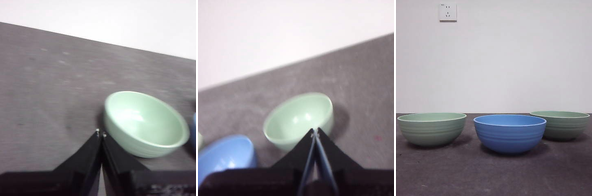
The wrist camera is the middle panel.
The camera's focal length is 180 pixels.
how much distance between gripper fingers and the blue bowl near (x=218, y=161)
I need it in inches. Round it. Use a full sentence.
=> Distance from the claw tips to the blue bowl near (x=218, y=161) is estimated at 12 inches.
